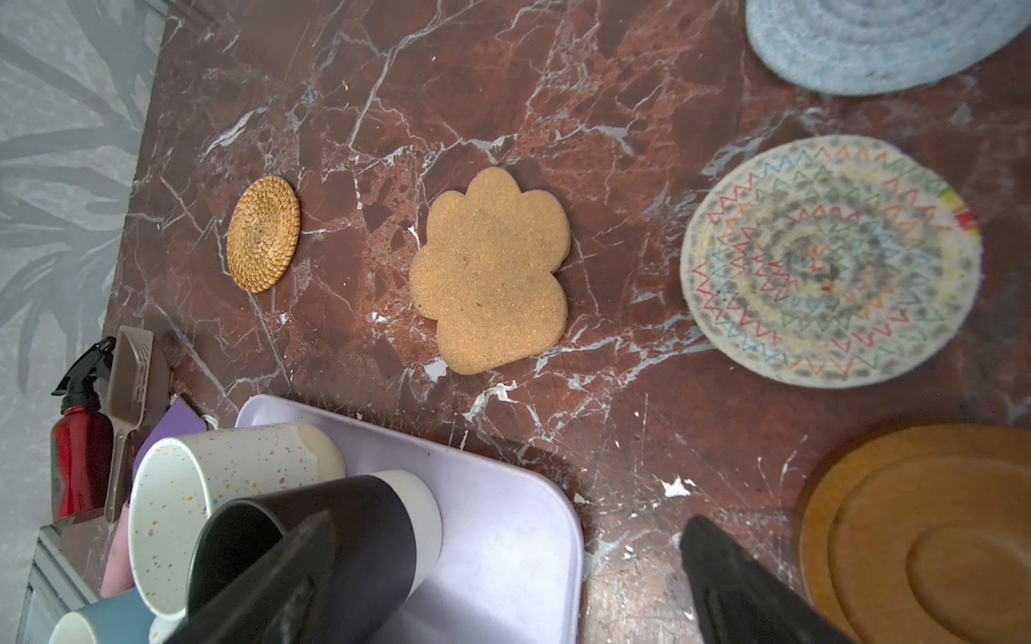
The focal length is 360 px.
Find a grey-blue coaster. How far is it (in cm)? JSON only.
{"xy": [876, 38], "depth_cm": 16.3}
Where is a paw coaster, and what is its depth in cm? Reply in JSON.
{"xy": [493, 271], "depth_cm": 23.4}
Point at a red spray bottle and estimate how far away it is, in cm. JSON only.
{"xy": [78, 445], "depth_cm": 41.2}
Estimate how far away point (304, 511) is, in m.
0.166
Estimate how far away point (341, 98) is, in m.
0.324
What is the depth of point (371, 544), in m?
0.180
